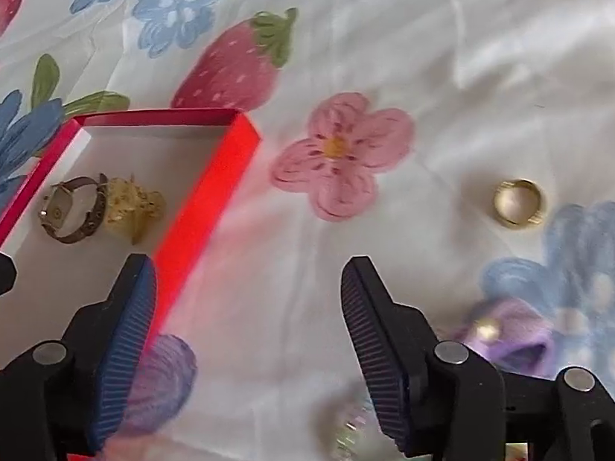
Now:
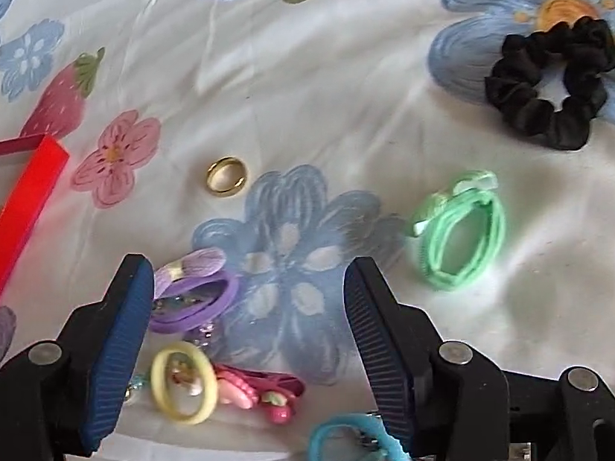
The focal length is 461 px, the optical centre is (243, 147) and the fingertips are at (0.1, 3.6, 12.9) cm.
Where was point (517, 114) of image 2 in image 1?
out of view
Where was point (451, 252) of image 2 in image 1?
out of view
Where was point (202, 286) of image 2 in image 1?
[517, 351]
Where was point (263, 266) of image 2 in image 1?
[577, 325]
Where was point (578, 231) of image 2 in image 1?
out of view
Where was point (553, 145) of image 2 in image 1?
out of view
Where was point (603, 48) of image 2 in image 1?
out of view
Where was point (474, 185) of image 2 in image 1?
out of view
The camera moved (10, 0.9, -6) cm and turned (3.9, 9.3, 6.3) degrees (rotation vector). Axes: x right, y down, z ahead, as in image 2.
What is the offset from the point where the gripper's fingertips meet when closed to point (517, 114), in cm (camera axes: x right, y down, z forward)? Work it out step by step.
Same point in image 1: out of view, so can't triangulate
Estimated depth ≈ 16.7 cm
Right of the camera ≈ 11.4 cm
Down from the camera ≈ -1.4 cm
From the fingertips = (right, down, depth) - fingertips = (11.4, -1.4, 16.7) - (0.1, 3.6, 12.9) = (11.3, -5.0, 3.8) cm
Between the fingers? no
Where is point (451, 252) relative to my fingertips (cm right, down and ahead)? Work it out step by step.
Same point in image 1: out of view, so can't triangulate
Estimated depth ≈ 16.3 cm
Right of the camera ≈ 8.1 cm
Down from the camera ≈ 4.1 cm
From the fingertips = (right, down, depth) - fingertips = (8.1, 4.1, 16.3) - (0.1, 3.6, 12.9) = (8.0, 0.5, 3.4) cm
Between the fingers? no
